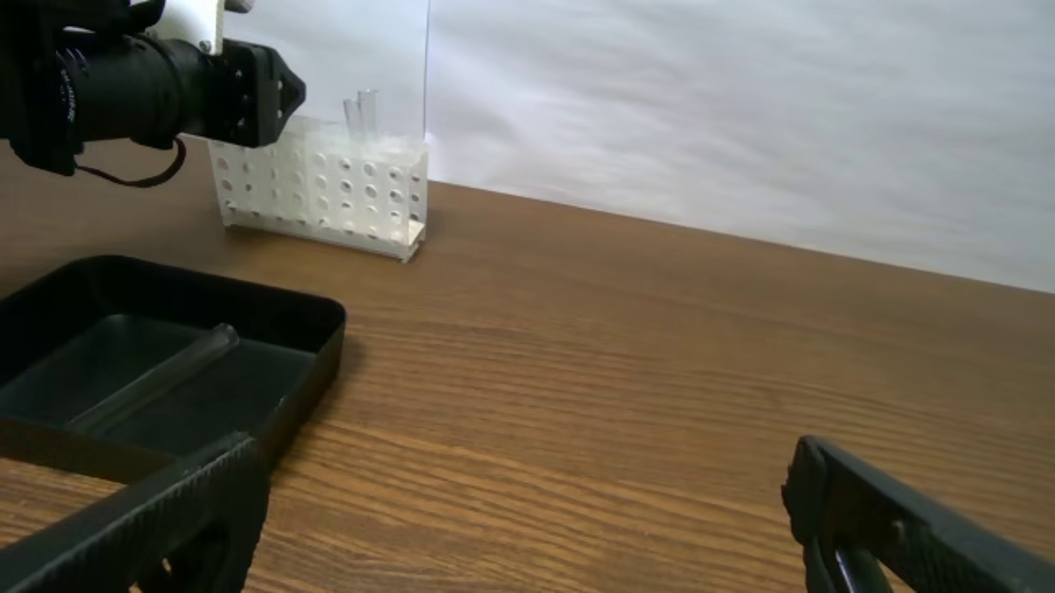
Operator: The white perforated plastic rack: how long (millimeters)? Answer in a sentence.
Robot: I make the white perforated plastic rack about 188 millimeters.
